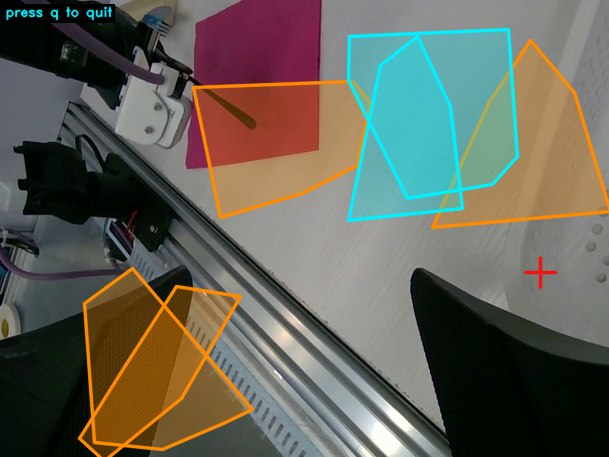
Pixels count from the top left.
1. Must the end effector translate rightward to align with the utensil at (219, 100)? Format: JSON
{"estimate": false}
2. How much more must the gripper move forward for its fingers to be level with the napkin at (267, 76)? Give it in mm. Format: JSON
{"estimate_mm": 317}
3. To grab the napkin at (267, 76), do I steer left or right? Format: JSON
{"estimate": "left"}
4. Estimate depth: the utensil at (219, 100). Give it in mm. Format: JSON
{"estimate_mm": 433}
